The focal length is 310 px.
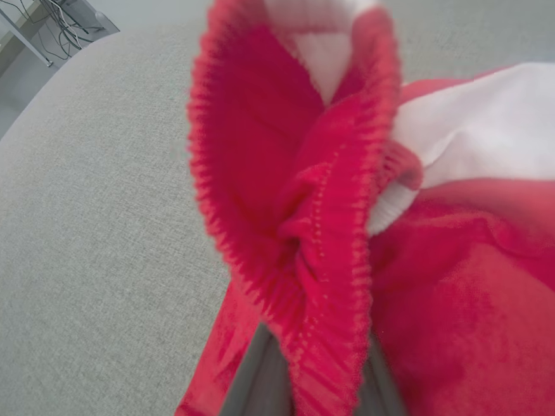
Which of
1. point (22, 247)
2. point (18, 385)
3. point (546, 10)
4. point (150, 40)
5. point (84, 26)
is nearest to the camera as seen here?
point (546, 10)

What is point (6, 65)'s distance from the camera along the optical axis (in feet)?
5.81

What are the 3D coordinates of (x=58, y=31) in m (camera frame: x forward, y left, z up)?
(1.603, 1.024, 0.828)

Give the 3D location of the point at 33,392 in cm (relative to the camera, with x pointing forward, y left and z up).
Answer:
(18.4, 14.2, -10.7)

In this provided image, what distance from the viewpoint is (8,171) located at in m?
0.37

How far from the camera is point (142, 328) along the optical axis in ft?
0.53

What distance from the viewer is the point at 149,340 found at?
0.507 ft

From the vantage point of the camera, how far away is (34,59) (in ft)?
5.40

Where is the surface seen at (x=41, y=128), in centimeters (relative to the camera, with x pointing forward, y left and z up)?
(37.7, 26.1, 8.7)

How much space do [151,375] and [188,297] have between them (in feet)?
0.13

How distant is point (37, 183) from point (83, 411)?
8.83 inches

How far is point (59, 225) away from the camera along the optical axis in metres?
0.25

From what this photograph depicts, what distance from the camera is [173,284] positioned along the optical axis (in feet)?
0.53

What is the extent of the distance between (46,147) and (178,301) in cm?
27.8

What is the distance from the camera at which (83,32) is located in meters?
1.42

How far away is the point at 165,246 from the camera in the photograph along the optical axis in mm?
178

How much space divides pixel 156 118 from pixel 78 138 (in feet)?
0.33

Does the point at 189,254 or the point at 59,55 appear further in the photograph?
the point at 59,55

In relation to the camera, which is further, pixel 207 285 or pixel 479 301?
pixel 207 285

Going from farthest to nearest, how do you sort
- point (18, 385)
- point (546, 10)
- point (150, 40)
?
point (150, 40)
point (18, 385)
point (546, 10)

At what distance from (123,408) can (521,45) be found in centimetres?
25.5

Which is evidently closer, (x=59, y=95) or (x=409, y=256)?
(x=409, y=256)

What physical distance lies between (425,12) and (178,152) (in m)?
0.17
